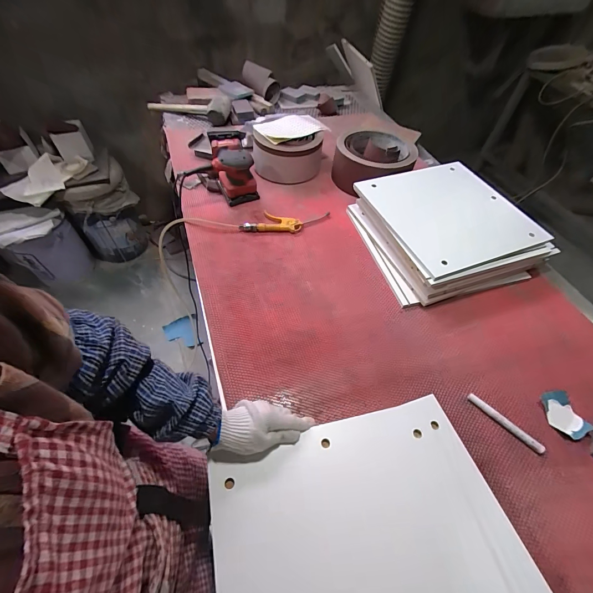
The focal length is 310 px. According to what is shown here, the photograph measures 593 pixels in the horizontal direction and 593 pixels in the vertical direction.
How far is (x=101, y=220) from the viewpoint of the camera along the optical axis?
4.885ft

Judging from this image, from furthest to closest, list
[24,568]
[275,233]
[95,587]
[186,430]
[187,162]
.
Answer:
[187,162], [275,233], [186,430], [95,587], [24,568]

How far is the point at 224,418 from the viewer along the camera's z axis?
0.47 metres

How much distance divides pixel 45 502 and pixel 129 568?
0.14 metres

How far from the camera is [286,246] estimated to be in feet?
2.81

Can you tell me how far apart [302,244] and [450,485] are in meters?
0.62

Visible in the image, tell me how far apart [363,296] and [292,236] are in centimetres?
27.3

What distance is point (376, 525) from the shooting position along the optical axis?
20.04 inches

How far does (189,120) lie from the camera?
1.28m

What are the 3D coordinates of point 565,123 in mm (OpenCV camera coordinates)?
(1572, -1008, 1817)

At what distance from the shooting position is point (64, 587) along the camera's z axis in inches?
7.50

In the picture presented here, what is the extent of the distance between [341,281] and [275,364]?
11.20 inches

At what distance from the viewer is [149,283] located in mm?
1685

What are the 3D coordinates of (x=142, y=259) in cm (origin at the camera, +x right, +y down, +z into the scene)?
(-93.6, -22.4, 189.4)

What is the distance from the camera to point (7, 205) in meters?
1.32

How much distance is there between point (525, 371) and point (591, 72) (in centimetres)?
238.6

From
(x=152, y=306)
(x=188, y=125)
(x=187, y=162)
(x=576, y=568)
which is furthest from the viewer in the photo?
(x=152, y=306)

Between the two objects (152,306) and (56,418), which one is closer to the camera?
(56,418)

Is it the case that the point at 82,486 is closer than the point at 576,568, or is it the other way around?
the point at 82,486

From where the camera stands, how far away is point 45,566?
17.8 cm

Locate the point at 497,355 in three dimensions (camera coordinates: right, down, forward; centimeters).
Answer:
(44.5, 13.0, 68.7)

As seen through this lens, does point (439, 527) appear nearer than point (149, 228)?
Yes

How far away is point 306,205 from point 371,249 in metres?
0.27
